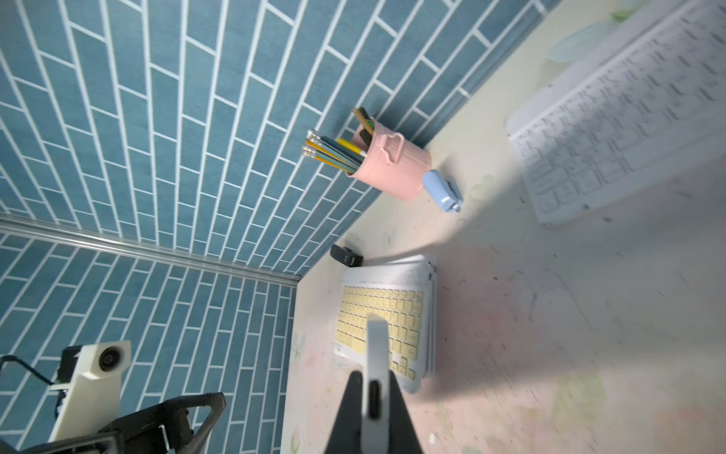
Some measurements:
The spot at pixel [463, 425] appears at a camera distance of 27.5 cm.
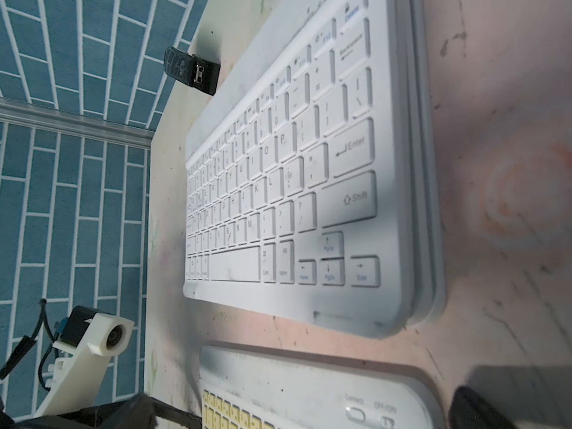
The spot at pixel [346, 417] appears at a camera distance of 12.9 cm.
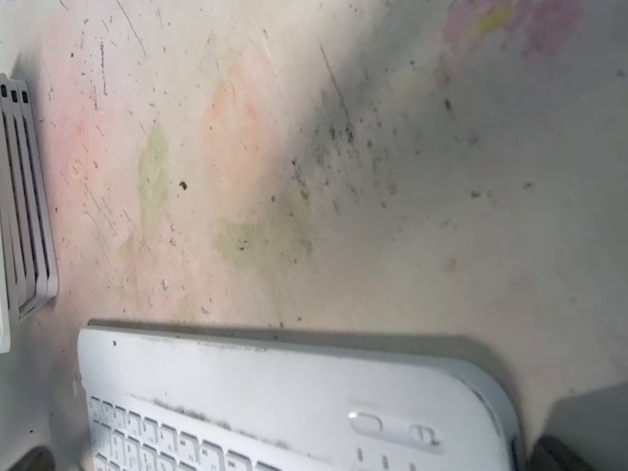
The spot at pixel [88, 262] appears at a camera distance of 27.5 cm.
